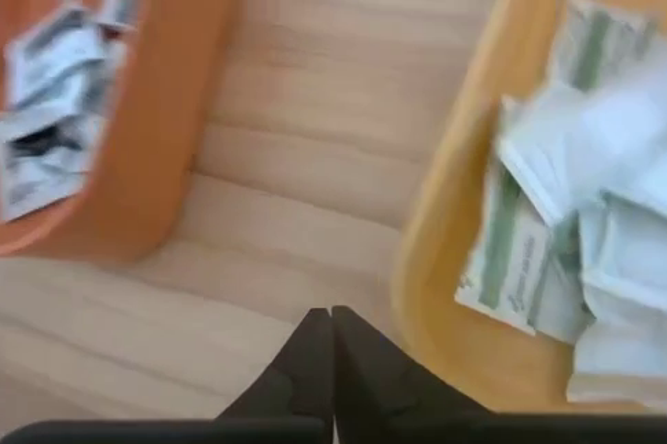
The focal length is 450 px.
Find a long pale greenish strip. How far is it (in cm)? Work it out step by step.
Location: (501, 232)
Endpoints: (488, 306), (511, 175)
Span in pixels = √((511 - 488)² + (306 - 175)²) = 133 px
Actual span ≈ 4.9 cm
Distance from the camera = focal length × actual span / span in pixels = 450 × 4.9 / 133 = 16.6 cm
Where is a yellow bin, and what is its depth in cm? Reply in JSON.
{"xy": [509, 369], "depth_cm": 16.1}
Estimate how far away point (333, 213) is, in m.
0.189
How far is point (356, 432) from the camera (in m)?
0.078
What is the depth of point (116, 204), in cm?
14.3
